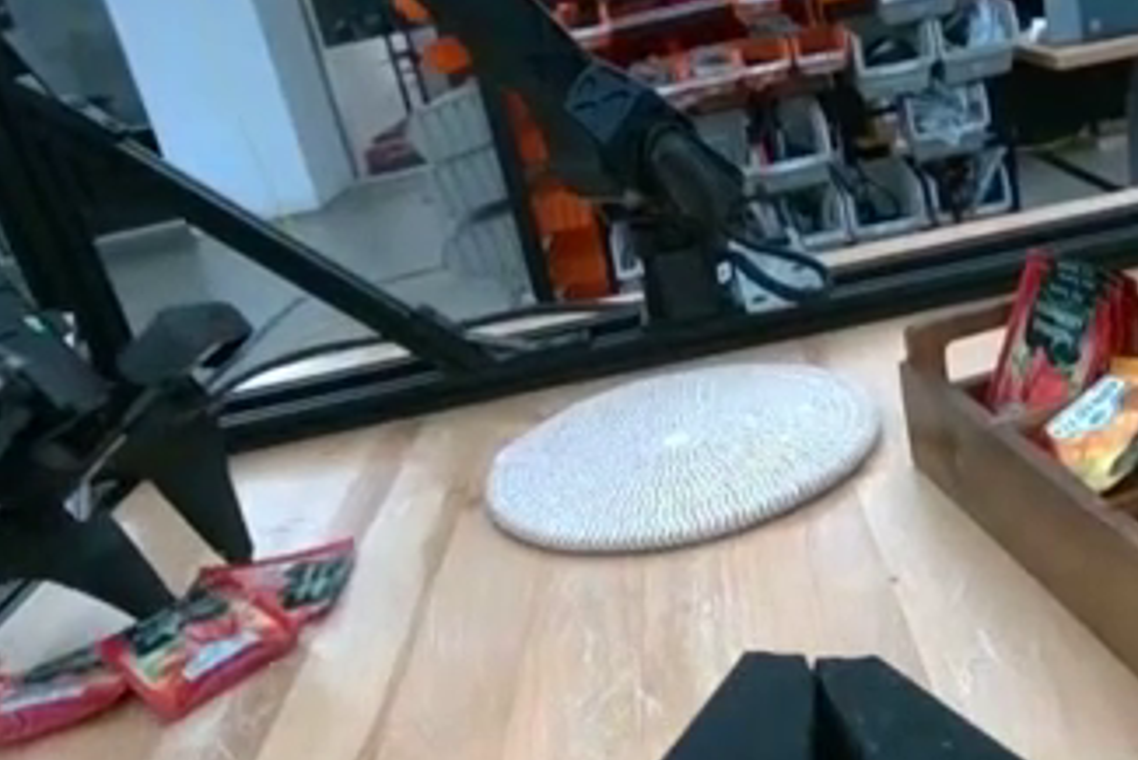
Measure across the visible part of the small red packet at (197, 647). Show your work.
Real span ≈ 6.1 cm
Edge pixels: (131, 687), (266, 606)
Apparent span = √((266 − 131)² + (687 − 606)²) = 157 px
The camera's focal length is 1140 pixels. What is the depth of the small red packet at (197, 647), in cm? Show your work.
Distance = focal length × real span / apparent span = 1140 × 6.1 / 157 = 44.3 cm
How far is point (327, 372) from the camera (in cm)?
73.8
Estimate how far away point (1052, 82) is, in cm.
221.3
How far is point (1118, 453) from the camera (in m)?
0.375
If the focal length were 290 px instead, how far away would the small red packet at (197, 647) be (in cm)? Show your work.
Distance = focal length × real span / apparent span = 290 × 6.1 / 157 = 11.3 cm
